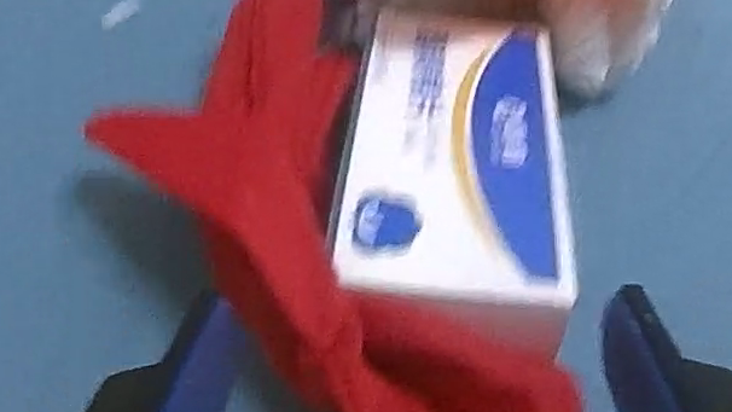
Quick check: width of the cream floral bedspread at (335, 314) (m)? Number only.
No cream floral bedspread visible
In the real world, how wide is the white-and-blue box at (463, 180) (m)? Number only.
0.05
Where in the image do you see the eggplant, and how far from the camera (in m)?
Not in frame
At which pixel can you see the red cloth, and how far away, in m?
(372, 337), 0.15 metres
